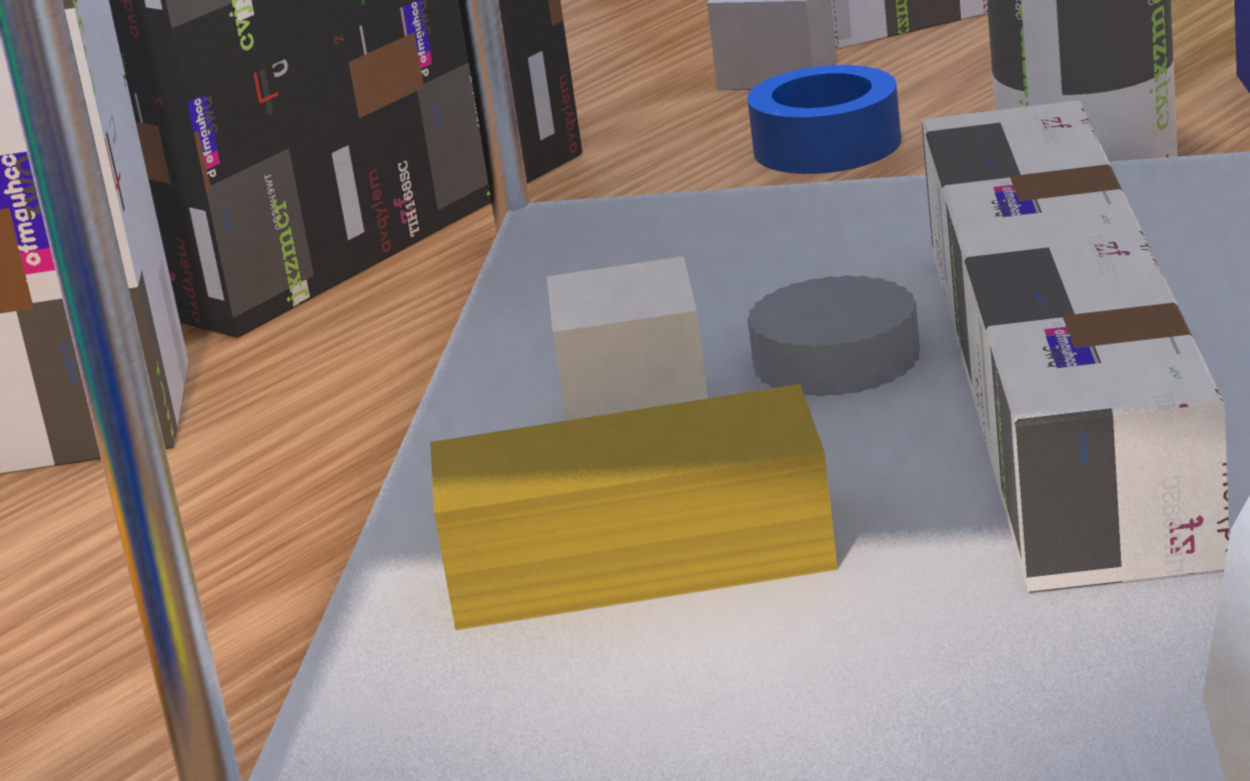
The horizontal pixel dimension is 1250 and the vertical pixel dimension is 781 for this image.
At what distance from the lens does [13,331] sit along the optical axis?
0.687 meters

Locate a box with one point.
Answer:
(1074, 353)

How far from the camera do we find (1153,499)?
0.540 meters

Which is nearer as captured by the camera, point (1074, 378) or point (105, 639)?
point (1074, 378)

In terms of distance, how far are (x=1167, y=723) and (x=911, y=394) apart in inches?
6.19

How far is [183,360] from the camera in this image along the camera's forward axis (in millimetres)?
745

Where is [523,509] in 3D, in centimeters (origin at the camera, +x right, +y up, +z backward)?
(-2.1, -2.5, -55.6)

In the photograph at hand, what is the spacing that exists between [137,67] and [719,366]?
0.197m

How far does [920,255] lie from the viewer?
717 mm

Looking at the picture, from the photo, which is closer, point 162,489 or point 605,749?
point 162,489

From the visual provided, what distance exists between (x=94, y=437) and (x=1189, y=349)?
0.300 meters

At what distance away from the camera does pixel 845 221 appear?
2.447ft

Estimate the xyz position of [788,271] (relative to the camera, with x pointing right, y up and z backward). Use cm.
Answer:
(4.5, 3.2, -71.9)

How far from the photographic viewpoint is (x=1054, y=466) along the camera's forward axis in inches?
21.12

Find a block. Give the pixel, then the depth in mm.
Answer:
[626, 338], 620 mm

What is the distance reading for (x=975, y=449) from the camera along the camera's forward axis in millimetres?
611

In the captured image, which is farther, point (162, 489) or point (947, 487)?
point (947, 487)

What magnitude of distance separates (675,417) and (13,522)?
19.6 cm

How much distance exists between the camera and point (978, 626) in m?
0.541
